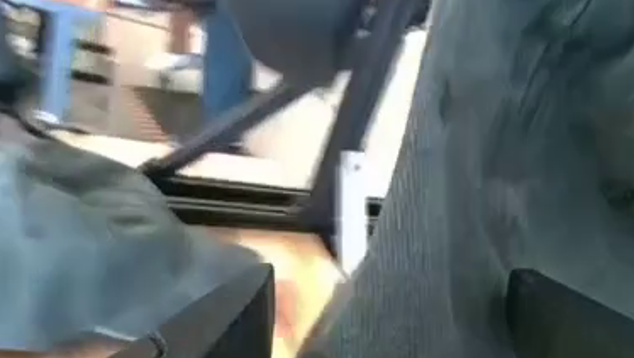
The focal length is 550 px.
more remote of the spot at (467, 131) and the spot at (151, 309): spot at (151, 309)
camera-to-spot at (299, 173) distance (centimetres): 69.0
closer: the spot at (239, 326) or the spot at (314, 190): spot at (239, 326)
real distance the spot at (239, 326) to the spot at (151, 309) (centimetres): 36.6
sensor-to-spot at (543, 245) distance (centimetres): 11.5
